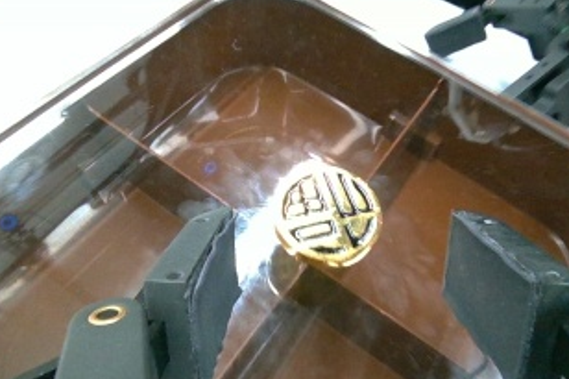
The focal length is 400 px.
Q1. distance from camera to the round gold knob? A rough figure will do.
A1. 0.12 m, roughly.

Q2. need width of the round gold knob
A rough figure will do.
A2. Close to 0.03 m.

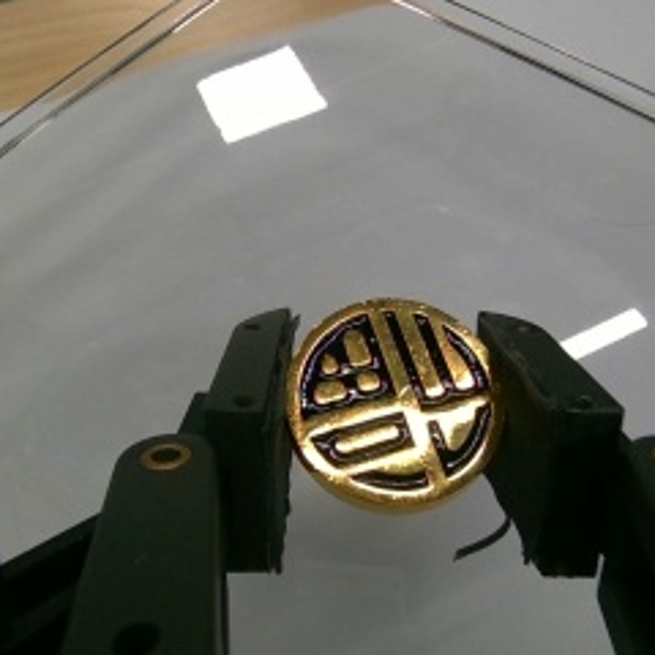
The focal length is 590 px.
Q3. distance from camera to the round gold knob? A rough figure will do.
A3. 0.09 m, roughly.

